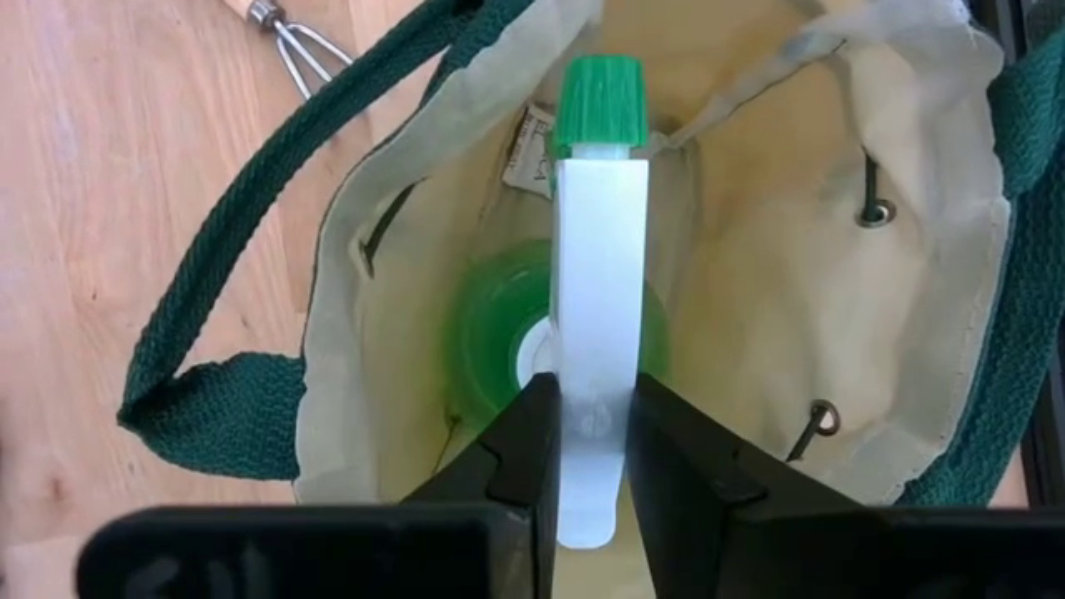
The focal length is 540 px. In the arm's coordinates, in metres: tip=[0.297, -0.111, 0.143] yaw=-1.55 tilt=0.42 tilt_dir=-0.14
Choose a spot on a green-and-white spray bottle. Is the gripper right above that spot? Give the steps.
Green-and-white spray bottle: at (596, 250)
Where the gripper would land: (586, 395)
Gap right in the image ≈ -0.001 m
Gap up in the image ≈ 0.027 m
Image right, in the arm's axes = (cos(yaw), sin(yaw)) = (cos(-1.55), sin(-1.55)) = (0.021, -1.000)
Image up, in the arm's axes = (-sin(yaw), cos(yaw)) = (1.000, 0.021)
Move = gap right * image right + gap up * image up = -0.001 * (0.021, -1.000) + 0.027 * (1.000, 0.021) = (0.027, 0.002) m
New position = tip + move = (0.297, -0.111) + (0.027, 0.002) = (0.324, -0.109) m
Length of the move = sqrt(0.027^2 + 0.002^2) = 0.027 m
Lined up (within 0.02 m)? 0.027 >= 0.02, so no
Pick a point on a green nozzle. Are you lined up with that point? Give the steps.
Green nozzle: at (596, 84)
Where the gripper would land: (586, 395)
Gap right in the image ≈ -0.003 m
Gap up in the image ≈ 0.052 m
Image right, in the arm's axes = (cos(yaw), sin(yaw)) = (cos(-1.55), sin(-1.55)) = (0.021, -1.000)
Image up, in the arm's axes = (-sin(yaw), cos(yaw)) = (1.000, 0.021)
Move = gap right * image right + gap up * image up = -0.003 * (0.021, -1.000) + 0.052 * (1.000, 0.021) = (0.052, 0.004) m
New position = tip + move = (0.297, -0.111) + (0.052, 0.004) = (0.349, -0.107) m
Length of the move = sqrt(0.052^2 + 0.004^2) = 0.052 m
Lined up (within 0.02 m)? 0.052 >= 0.02, so no
